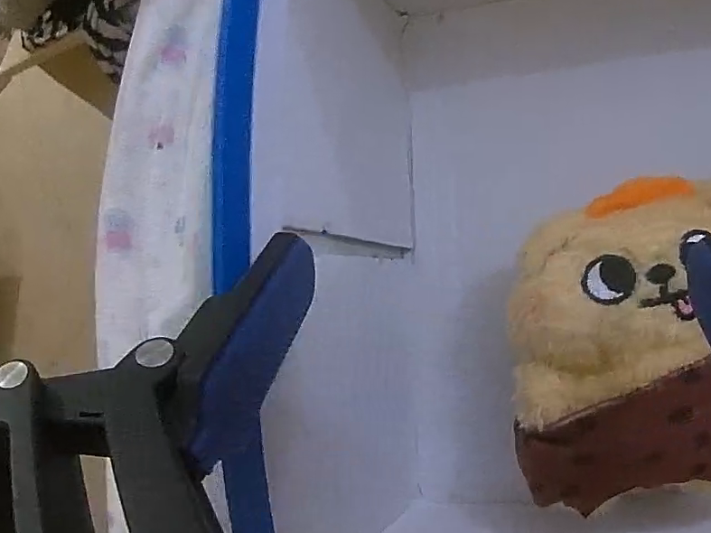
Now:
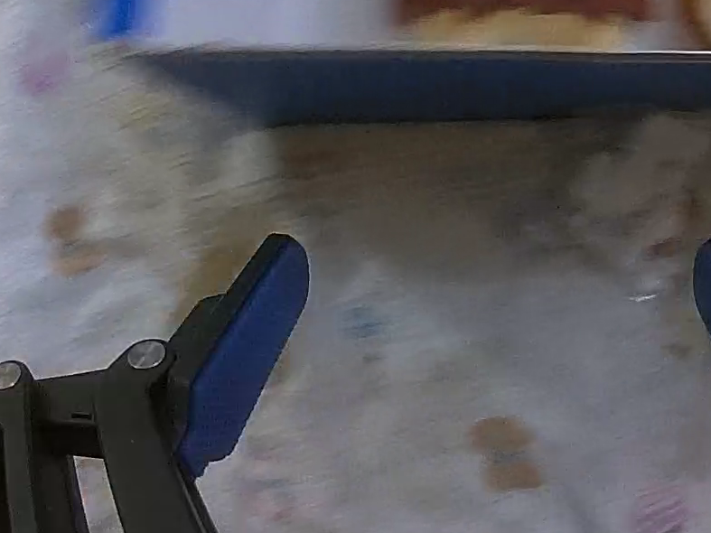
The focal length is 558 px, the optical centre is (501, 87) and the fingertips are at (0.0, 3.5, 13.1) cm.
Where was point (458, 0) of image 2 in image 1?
[576, 498]
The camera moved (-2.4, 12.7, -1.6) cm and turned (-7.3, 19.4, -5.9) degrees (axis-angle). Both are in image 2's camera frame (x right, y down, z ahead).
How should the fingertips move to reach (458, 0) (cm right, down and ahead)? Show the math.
In image 1: (576, 498)
Lens distortion: too large to triangulate
Depth ≈ 15.6 cm
Right of the camera = (x - centre x) * depth / focal length = (458 - 501) * 15.6 / 558 = -1.2 cm
Down from the camera = (y - centre y) * depth / focal length = (0 - 87) * 15.6 / 558 = -2.4 cm
From the fingertips = (right, down, depth) - fingertips = (-1.2, -2.4, 15.6) - (0.0, 3.5, 13.1) = (-1.2, -5.9, 2.5) cm
Would closing now pinch that exact spot? no
